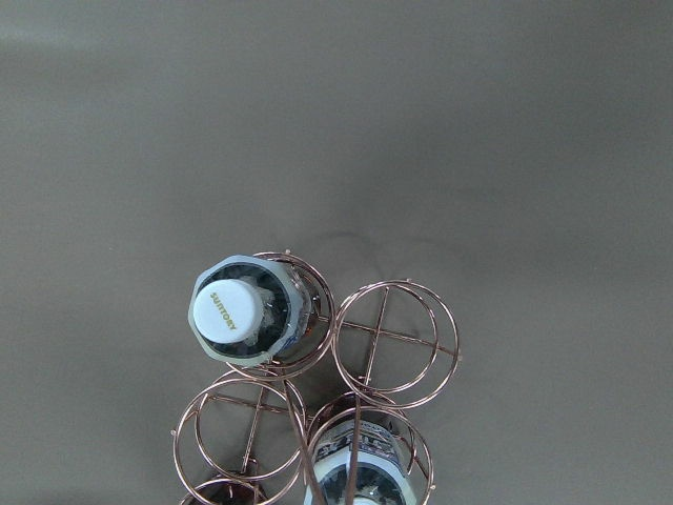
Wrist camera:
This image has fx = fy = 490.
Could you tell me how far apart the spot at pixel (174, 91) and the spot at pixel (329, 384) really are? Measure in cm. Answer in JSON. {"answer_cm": 30.8}
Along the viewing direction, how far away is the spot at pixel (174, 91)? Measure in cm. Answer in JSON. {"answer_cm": 45.7}
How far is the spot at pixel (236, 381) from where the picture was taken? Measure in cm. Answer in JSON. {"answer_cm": 43.6}
